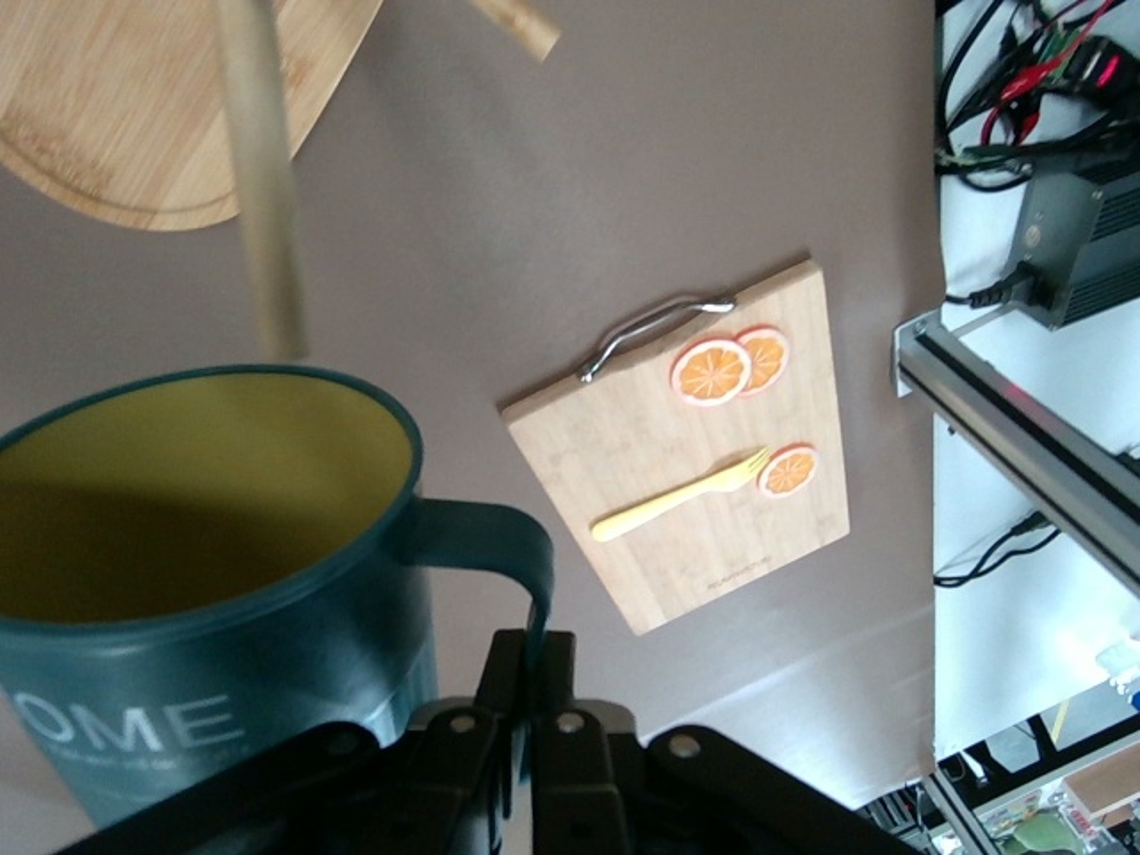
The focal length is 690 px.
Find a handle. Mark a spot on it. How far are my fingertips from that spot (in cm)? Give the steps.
Where the fingertips would meet: at (532, 696), depth ~ 16.4 cm
Handle: at (618, 524), depth ~ 56.1 cm
Ahead = object depth - fingertip depth = 56.1 - 16.4 = 39.7 cm
Right of the fingertips ~ 4.6 cm
Down from the fingertips ~ 1.0 cm
Straight-line distance = sqrt(ahead**2 + right**2 + down**2) = sqrt(39.7**2 + 4.6**2 + 1.0**2) = 40.0 cm
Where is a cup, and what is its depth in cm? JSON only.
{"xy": [219, 533], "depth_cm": 18.3}
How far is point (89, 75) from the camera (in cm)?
28.6
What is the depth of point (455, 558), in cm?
13.8
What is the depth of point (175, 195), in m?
0.324
